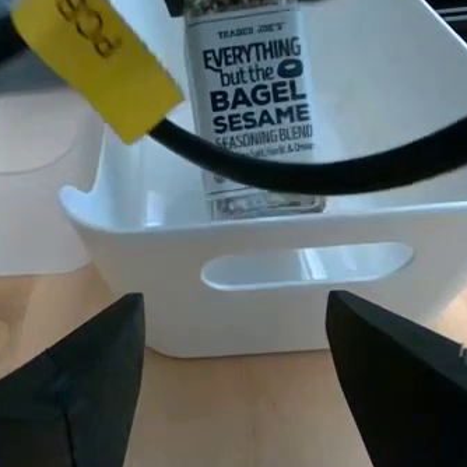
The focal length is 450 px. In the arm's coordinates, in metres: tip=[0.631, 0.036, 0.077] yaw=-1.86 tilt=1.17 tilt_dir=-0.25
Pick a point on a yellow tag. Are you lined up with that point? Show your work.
Yellow tag: at (72, 28)
Where the gripper would land, going straight down: (235, 437)
Error right in the image: about -0.022 m
Error up in the image: about 0.009 m
Image right, in the arm's axes = (cos(yaw), sin(yaw)) = (cos(-1.86), sin(-1.86)) = (-0.285, -0.958)
Image up, in the arm's axes = (-sin(yaw), cos(yaw)) = (0.958, -0.285)
Move = error right * image right + error up * image up = -0.022 * (-0.285, -0.958) + 0.009 * (0.958, -0.285) = (0.015, 0.019) m
New position = tip + move = (0.631, 0.036) + (0.015, 0.019) = (0.646, 0.055) m
Distance to move = sqrt(0.015^2 + 0.019^2) = 0.024 m
Lined up (within 0.02 m)? 0.024 >= 0.02, so no
